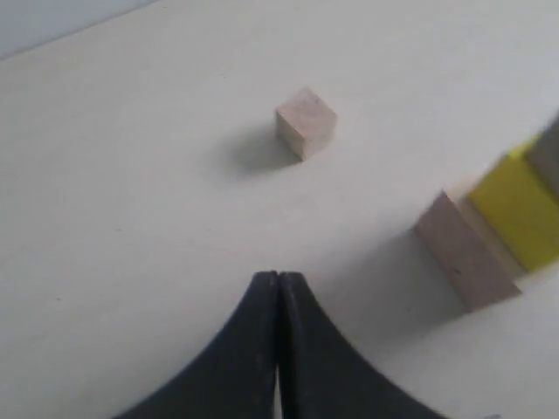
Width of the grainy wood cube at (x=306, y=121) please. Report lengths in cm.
About 4.8 centimeters.

